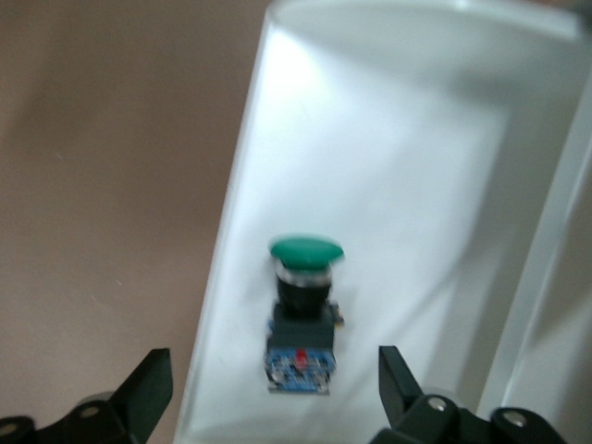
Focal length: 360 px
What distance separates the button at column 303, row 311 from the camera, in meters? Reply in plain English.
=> The camera is separated from the button at column 303, row 311 by 0.260m.
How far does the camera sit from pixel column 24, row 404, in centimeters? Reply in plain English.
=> Along the camera's viewing axis, pixel column 24, row 404 is 30.4cm out.
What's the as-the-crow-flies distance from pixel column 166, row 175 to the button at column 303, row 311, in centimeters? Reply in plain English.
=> Measured point to point, pixel column 166, row 175 and the button at column 303, row 311 are 15.0cm apart.
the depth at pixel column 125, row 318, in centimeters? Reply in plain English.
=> Looking through the camera, pixel column 125, row 318 is about 29.4cm away.
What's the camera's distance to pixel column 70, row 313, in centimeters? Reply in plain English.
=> The estimated depth of pixel column 70, row 313 from the camera is 29.2cm.
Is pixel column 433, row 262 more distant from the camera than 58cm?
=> no
